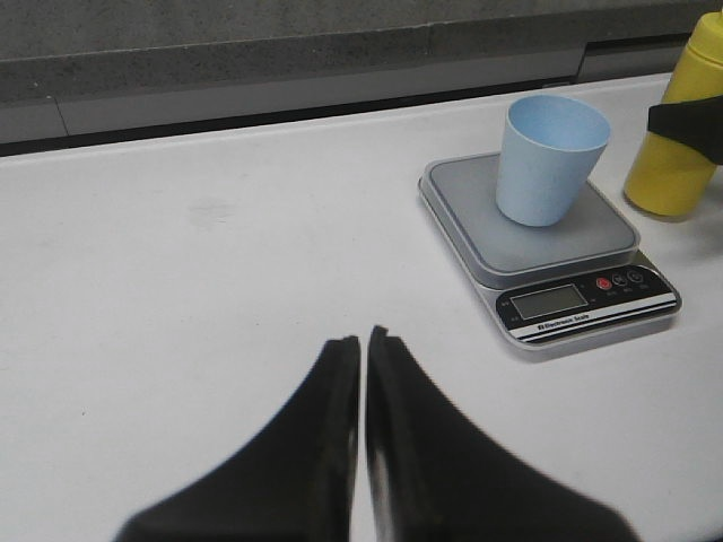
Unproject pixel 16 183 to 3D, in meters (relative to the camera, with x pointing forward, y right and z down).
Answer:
(0.515, -0.319, -0.058)

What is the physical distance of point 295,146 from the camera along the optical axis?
577mm

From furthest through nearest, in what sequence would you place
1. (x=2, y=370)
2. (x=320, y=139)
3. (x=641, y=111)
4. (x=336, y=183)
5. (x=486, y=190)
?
(x=641, y=111) → (x=320, y=139) → (x=336, y=183) → (x=486, y=190) → (x=2, y=370)

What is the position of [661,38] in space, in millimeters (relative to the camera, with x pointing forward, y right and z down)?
(704, 377, -261)

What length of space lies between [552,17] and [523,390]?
0.431 m

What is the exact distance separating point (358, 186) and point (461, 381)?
22.5 centimetres

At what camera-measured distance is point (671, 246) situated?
1.617 feet

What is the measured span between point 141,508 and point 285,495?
0.989 ft

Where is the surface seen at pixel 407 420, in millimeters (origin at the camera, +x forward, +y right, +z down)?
(85, 7, 27)

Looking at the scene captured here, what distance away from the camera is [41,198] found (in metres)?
0.501

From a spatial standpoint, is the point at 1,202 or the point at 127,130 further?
the point at 127,130

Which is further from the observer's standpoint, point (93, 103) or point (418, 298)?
point (93, 103)

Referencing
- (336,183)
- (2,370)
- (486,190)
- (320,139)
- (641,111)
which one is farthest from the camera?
(641,111)

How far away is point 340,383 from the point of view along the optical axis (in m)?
0.101

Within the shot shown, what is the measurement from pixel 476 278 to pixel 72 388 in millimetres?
293

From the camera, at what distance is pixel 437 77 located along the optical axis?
640 millimetres

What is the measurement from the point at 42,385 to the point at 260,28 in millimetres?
372

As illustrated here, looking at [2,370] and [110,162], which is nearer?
[2,370]

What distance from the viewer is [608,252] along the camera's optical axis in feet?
1.423

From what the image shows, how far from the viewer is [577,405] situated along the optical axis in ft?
1.232

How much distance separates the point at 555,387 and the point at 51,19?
0.563 metres

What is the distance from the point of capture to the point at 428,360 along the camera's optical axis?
39.6 cm

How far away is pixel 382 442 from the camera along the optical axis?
0.318 ft
